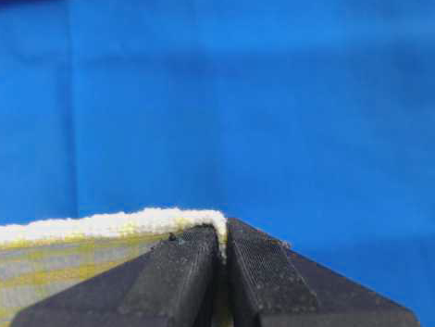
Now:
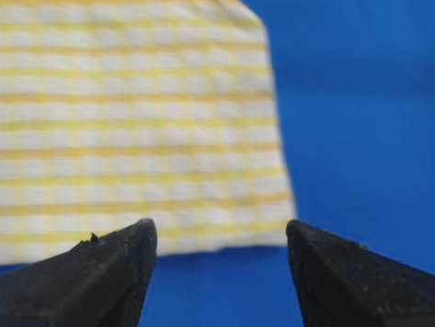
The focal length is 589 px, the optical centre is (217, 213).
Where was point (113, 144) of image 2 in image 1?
out of view
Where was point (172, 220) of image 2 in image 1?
out of view
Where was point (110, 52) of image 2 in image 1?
out of view
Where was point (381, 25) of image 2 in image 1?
out of view
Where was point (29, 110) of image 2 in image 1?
out of view
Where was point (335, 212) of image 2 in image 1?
out of view
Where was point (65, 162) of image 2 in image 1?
out of view
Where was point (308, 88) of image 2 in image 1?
out of view
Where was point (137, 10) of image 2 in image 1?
out of view
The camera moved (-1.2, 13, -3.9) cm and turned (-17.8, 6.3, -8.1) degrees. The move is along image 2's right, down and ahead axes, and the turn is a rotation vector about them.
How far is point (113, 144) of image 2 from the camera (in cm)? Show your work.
Match in image 1: out of view, so can't triangulate
Depth ≈ 27.6 cm
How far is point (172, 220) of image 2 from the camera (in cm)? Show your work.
Match in image 1: out of view, so can't triangulate
Depth ≈ 27.4 cm
